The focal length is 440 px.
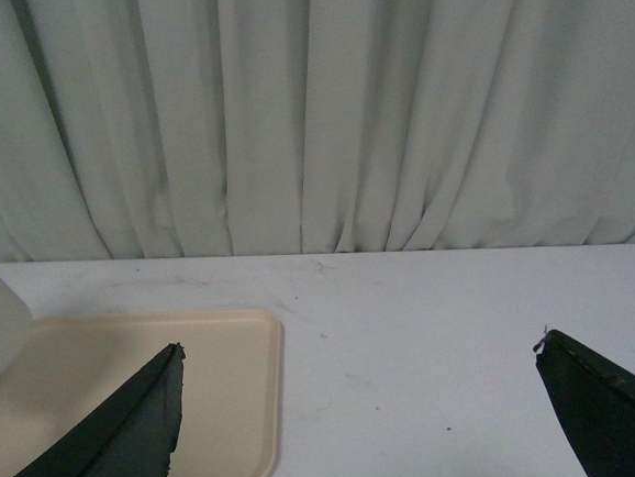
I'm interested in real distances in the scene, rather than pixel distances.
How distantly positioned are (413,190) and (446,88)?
132 mm

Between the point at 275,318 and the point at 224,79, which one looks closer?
the point at 224,79

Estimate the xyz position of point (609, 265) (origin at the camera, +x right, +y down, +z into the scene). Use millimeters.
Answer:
(406, 38, 612)

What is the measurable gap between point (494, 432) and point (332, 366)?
16.0cm

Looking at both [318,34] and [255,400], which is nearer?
[255,400]

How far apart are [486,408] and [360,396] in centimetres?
11.5

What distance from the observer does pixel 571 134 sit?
536mm

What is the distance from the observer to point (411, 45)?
19.10 inches

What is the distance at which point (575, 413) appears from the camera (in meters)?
0.085

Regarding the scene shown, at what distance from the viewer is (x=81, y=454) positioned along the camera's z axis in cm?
6.8

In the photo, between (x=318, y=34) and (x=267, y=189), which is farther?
(x=267, y=189)

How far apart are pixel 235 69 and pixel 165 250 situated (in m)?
0.283

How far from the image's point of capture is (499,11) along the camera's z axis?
0.445m

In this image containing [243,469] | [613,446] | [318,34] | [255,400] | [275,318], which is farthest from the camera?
[275,318]

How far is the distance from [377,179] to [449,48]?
0.562 ft

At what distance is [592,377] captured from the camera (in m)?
0.078

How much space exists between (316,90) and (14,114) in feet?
1.128

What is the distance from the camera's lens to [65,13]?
0.440m

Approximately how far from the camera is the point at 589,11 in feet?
1.520

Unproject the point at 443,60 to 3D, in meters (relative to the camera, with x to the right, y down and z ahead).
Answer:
(0.134, -0.189, 0.471)

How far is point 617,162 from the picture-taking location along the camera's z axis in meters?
0.561

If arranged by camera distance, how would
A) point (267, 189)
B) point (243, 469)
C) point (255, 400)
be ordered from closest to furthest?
point (243, 469), point (255, 400), point (267, 189)

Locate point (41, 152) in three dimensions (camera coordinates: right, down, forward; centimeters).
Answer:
(-33.2, -10.4, 51.7)
